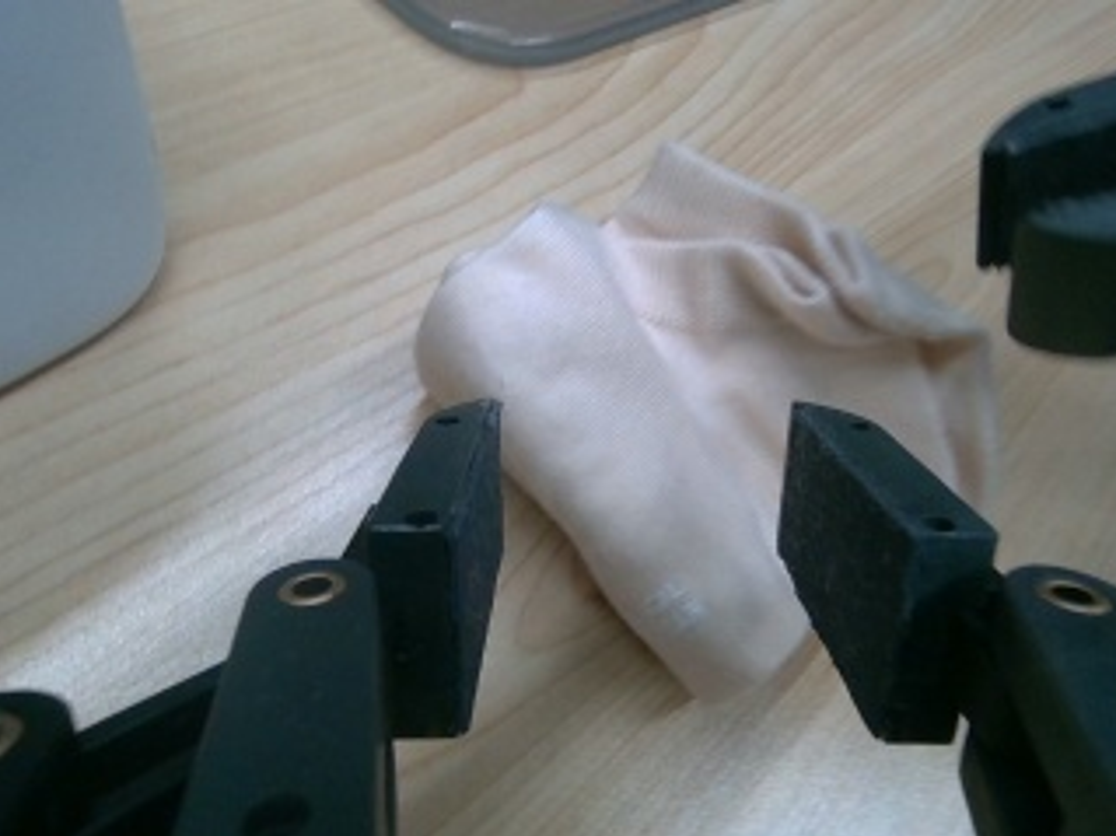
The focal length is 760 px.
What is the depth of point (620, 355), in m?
0.12
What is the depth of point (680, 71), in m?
0.24
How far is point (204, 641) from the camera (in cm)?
12.3
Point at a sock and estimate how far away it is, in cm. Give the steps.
Position in the image: (652, 369)
Edge pixels: (560, 530), (867, 248)
Size in the image = √((867 - 560)² + (530 - 248)²) = 417 px
Actual size ≈ 6.8 cm
Depth = focal length × actual size / size in the image = 760 × 6.8 / 417 = 12.4 cm
